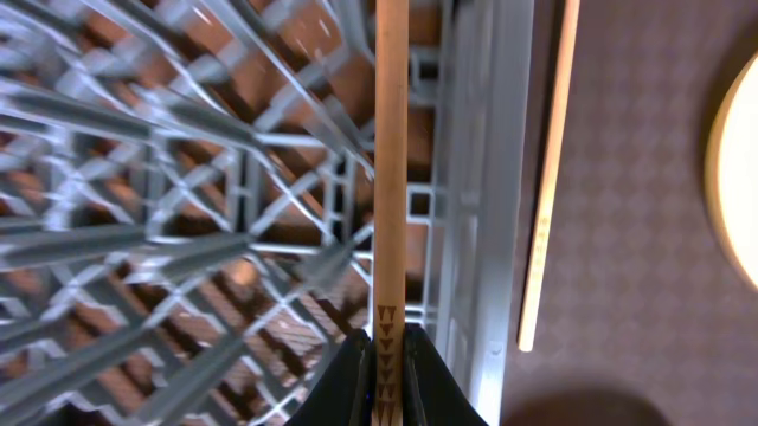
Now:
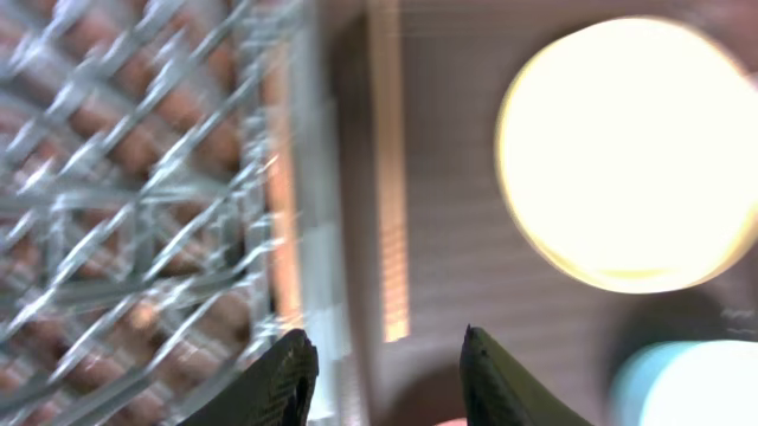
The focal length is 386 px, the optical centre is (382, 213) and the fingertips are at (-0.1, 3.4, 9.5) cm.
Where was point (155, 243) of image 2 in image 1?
[267, 191]
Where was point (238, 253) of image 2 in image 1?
[364, 216]
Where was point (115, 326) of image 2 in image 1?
[215, 282]
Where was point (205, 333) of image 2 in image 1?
[312, 303]
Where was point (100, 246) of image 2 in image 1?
[206, 184]
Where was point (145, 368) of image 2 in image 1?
[243, 333]
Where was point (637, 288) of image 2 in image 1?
out of view
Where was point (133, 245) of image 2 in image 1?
[241, 190]
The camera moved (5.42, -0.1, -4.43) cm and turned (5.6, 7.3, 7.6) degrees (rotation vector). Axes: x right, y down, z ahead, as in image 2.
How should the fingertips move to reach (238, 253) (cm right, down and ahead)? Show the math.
In image 1: (364, 216)
Lens distortion: small
With the camera's turn undone = (364, 216) rotated by (-5.6, -7.3, -7.6) degrees = (317, 260)
Shift in x = 317 − 238 = 79 px
Pixels from centre = 317 − 382 = -65 px
Depth = (focal length × move right − pixels from centre × move ahead) ÷ shift = (386 × 5.42 − (-65) × (-4.43)) ÷ 79 = (2092.12 − 287.95) ÷ 79 = 1804.17 ÷ 79 = 22.8 cm
Right of the camera = (x − centre x) × depth ÷ focal length = (238 − 382) × 22.8 ÷ 386 = -8.5 cm
Down from the camera = (y − centre y) × depth ÷ focal length = (253 − 213) × 22.8 ÷ 386 = 2.4 cm
Offset = (right, down, depth) − fingertips = (-8.5, 2.4, 22.8) − (-0.1, 3.4, 9.5) = (-8.4, -1.0, 13.3) cm
If I closed now, would that point be between the fingertips? no
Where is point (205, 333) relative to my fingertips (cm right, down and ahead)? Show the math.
In image 1: (312, 303)
Lens distortion: small
With the camera's turn undone = (312, 303) rotated by (-5.6, -7.3, -7.6) degrees = (273, 360)
Shift in x = 273 − 205 = 68 px
Pixels from centre = 273 − 382 = -109 px
Depth = (focal length × move right − pixels from centre × move ahead) ÷ shift = (386 × 5.42 − (-109) × (-4.43)) ÷ 68 = (2092.12 − 482.87) ÷ 68 = 1609.25 ÷ 68 = 23.7 cm
Right of the camera = (x − centre x) × depth ÷ focal length = (205 − 382) × 23.7 ÷ 386 = -10.9 cm
Down from the camera = (y − centre y) × depth ÷ focal length = (333 − 213) × 23.7 ÷ 386 = 7.4 cm
Offset = (right, down, depth) − fingertips = (-10.9, 7.4, 23.7) − (-0.1, 3.4, 9.5) = (-10.8, 4.0, 14.2) cm
If I closed now, would that point be between the fingertips? no
